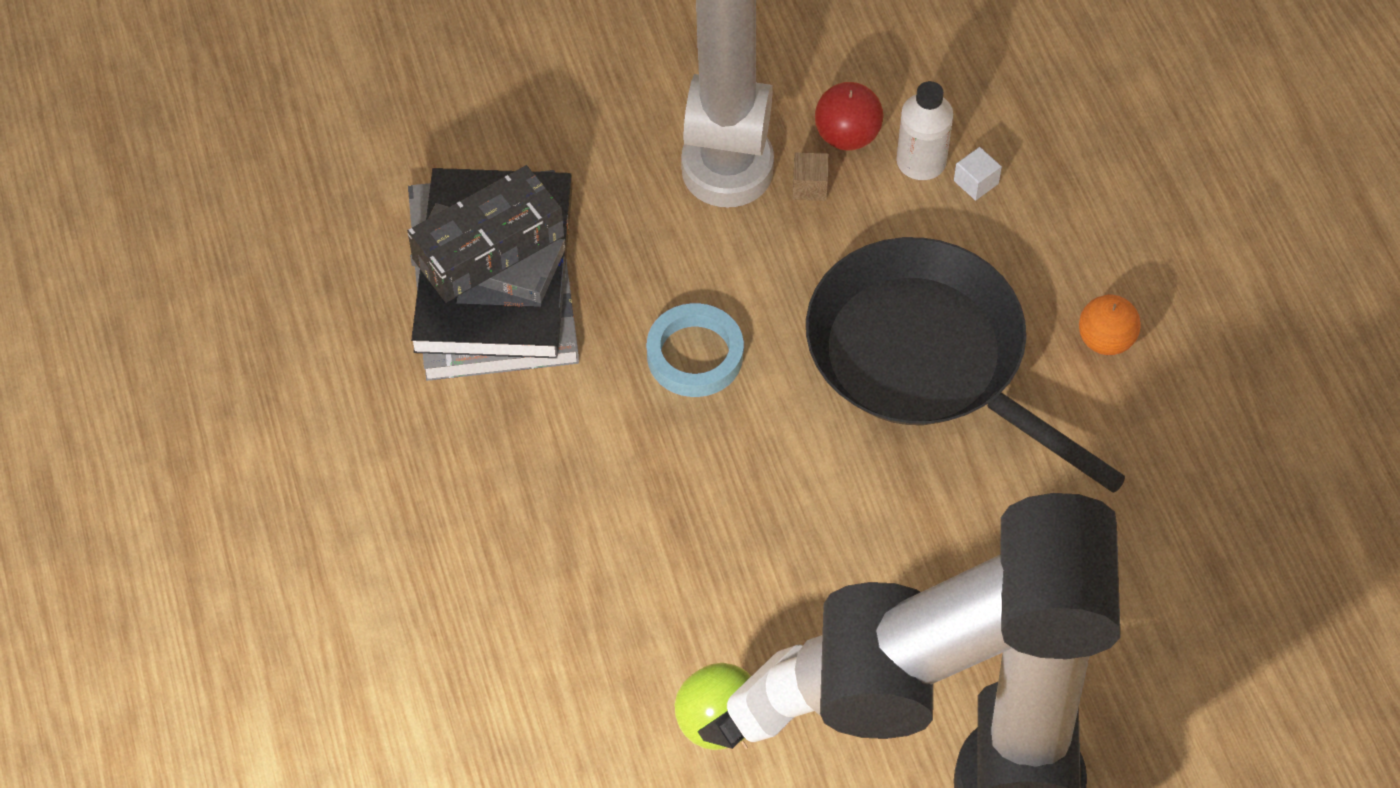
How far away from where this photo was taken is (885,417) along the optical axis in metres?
2.654

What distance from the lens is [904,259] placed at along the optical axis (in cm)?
278.3

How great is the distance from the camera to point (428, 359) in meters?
2.714

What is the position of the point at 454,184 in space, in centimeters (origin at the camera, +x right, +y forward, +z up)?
(-27.5, 280.2, 23.5)

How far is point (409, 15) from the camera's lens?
2992 mm

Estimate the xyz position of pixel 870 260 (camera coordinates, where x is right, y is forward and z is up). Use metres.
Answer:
(0.189, 2.775, 0.148)

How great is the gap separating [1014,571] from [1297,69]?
3.685ft

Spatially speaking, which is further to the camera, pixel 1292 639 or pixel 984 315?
pixel 984 315

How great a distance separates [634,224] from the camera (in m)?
2.836

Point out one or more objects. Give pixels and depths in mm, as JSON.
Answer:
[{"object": "box", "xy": [486, 233], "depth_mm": 2674}]

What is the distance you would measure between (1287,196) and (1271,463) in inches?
13.96

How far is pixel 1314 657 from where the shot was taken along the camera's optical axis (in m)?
2.560

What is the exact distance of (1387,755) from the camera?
2504 mm

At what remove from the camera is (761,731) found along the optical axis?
2269 millimetres

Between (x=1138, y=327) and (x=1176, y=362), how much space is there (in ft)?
0.217

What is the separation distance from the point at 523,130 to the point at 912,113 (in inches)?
18.00

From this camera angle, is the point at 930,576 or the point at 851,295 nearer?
the point at 930,576

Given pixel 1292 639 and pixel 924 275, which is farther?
pixel 924 275
